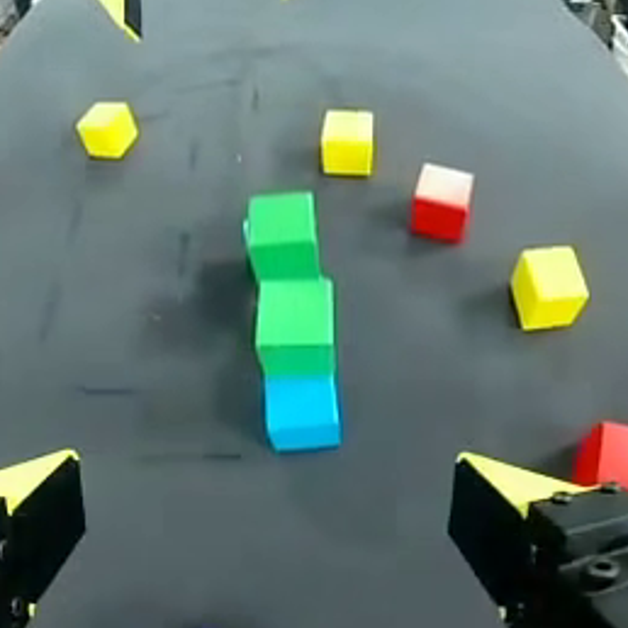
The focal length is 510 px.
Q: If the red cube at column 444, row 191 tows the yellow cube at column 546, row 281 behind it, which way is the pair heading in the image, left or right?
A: Left.
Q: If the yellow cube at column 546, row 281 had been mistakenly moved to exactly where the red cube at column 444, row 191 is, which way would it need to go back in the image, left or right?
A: Right.
